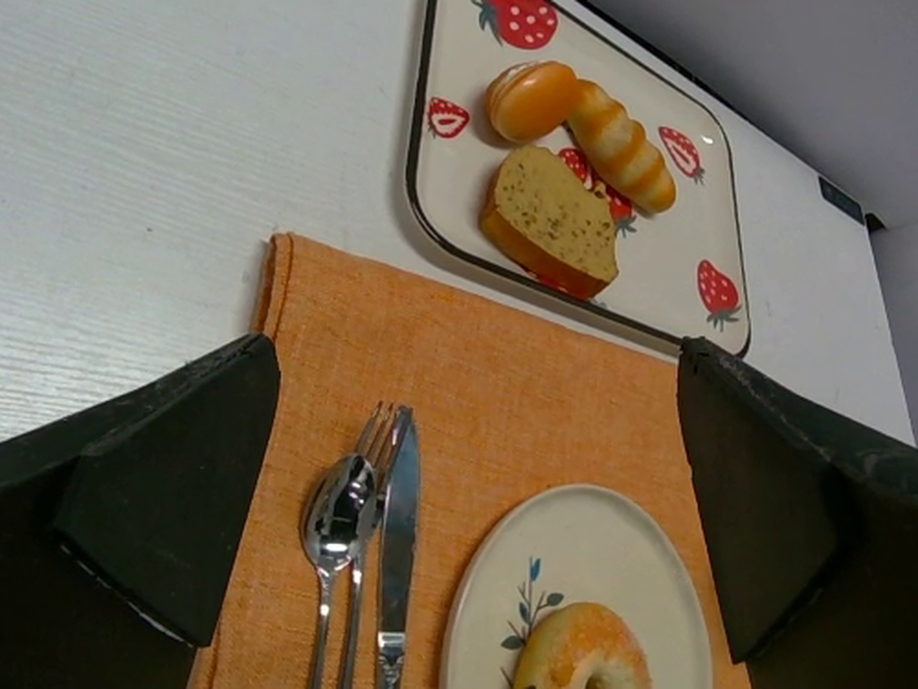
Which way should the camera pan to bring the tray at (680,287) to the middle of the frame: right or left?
right
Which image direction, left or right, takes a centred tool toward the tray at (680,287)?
right
